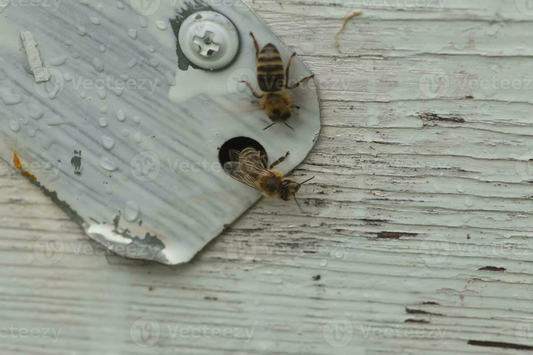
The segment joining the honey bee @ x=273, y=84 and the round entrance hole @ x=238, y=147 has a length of 0.021 m.
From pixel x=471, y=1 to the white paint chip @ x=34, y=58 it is 0.067 m.
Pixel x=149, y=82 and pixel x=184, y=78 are 0.006 m apart.
